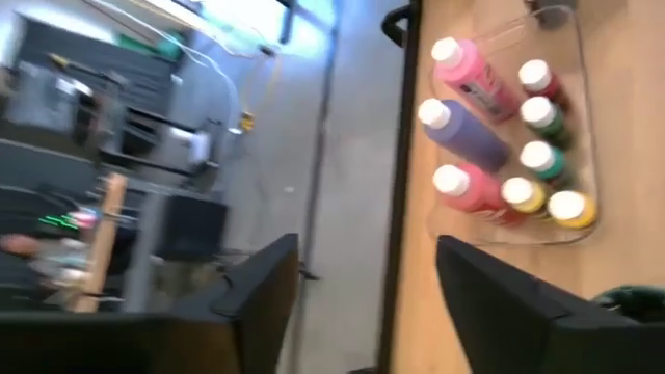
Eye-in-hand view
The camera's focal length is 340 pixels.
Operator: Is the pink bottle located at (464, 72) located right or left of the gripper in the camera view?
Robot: Right.
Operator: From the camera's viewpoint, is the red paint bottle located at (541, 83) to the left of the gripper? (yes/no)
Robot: No.
